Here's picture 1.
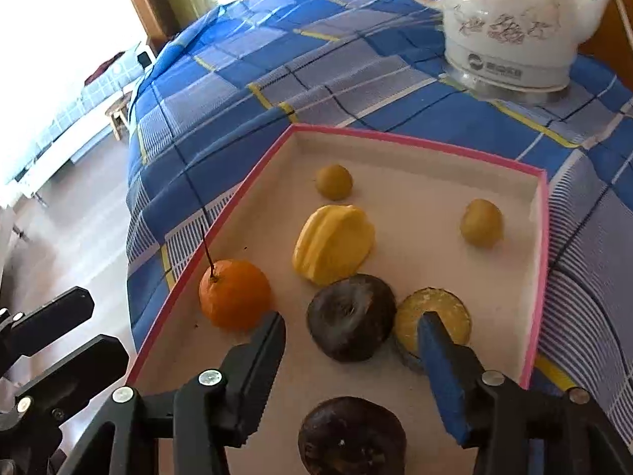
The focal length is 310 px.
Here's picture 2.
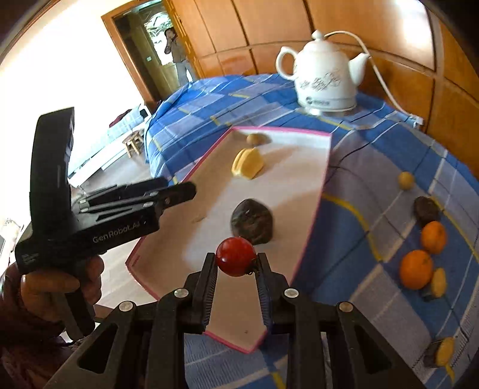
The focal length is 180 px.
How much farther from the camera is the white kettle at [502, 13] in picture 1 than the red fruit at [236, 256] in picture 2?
8.5 cm
